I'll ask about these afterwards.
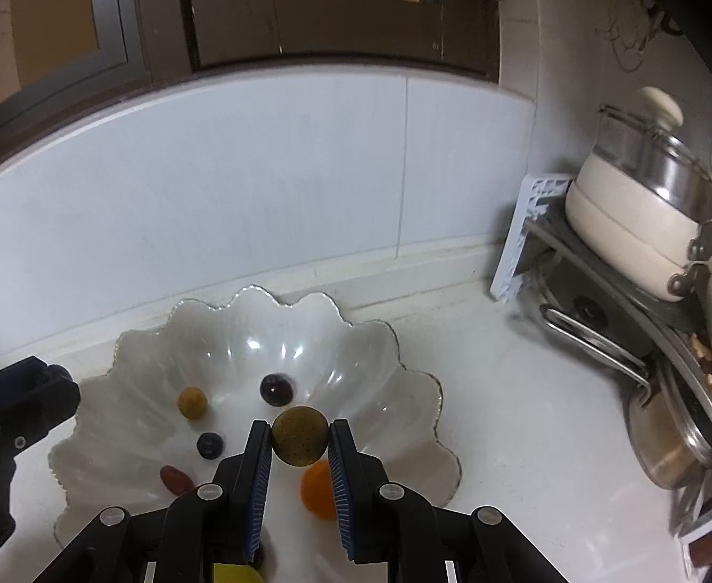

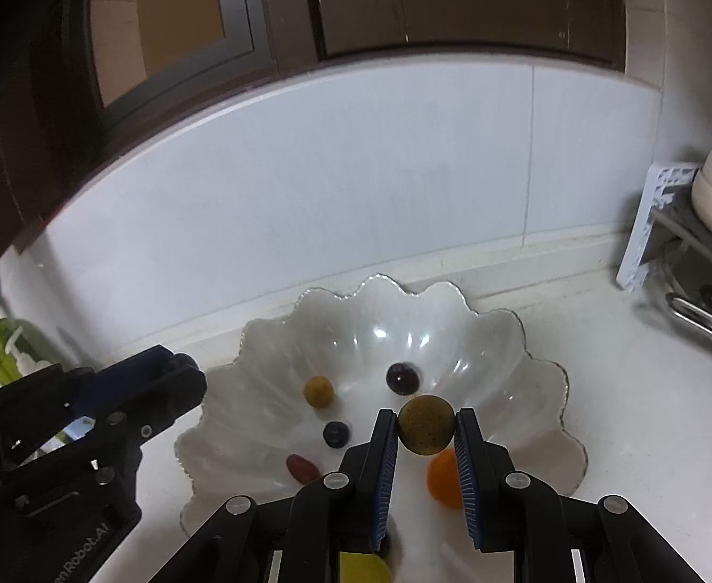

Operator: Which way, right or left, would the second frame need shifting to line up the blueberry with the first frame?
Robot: left
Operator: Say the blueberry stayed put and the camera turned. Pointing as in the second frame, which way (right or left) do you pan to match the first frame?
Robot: right
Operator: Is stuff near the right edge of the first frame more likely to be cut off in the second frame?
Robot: yes
